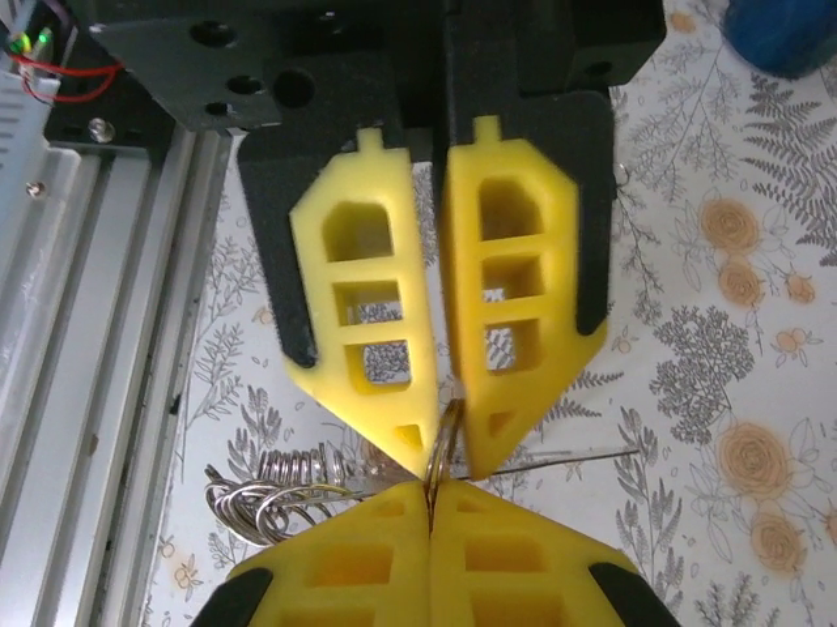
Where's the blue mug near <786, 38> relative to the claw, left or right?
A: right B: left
A
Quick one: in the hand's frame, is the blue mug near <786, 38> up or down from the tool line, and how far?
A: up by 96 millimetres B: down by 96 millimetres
A
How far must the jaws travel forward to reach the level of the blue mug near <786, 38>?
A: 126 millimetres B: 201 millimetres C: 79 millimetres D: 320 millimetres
D
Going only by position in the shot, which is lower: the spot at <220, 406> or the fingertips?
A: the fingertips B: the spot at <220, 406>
A
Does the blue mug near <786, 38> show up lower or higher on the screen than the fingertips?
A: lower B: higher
B
